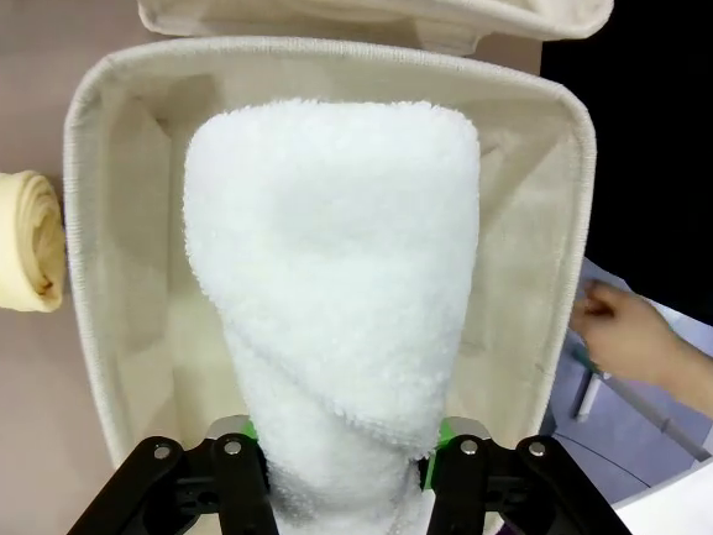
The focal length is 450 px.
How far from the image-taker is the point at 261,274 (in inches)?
3.49

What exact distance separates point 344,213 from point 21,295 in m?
0.201

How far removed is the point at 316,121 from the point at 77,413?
12.34 inches

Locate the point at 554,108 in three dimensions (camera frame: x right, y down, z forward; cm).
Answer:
(9.0, -7.3, 18.2)

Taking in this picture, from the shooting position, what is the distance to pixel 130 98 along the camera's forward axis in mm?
168

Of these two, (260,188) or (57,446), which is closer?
(260,188)

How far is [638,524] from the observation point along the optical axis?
588 mm

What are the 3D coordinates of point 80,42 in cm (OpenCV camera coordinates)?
(-16.6, -13.8, 21.1)

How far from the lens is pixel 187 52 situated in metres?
0.134

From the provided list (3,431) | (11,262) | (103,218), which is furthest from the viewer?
(3,431)

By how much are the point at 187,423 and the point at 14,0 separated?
320mm

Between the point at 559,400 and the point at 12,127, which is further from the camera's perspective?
the point at 559,400

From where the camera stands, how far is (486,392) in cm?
27.3

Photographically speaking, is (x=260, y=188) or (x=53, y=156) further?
(x=53, y=156)

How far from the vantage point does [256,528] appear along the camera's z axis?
7.9 centimetres

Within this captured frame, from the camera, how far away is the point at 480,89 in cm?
17.8

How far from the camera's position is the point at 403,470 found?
108mm

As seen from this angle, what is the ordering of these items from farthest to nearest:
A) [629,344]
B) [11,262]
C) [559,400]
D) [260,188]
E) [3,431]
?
[559,400]
[629,344]
[3,431]
[11,262]
[260,188]

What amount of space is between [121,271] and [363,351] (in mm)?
138

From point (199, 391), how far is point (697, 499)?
3.155 ft

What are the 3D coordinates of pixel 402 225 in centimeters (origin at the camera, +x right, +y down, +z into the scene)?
(0.9, -0.8, 8.6)

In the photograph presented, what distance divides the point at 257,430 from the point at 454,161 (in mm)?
80

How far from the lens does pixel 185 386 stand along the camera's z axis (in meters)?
0.289
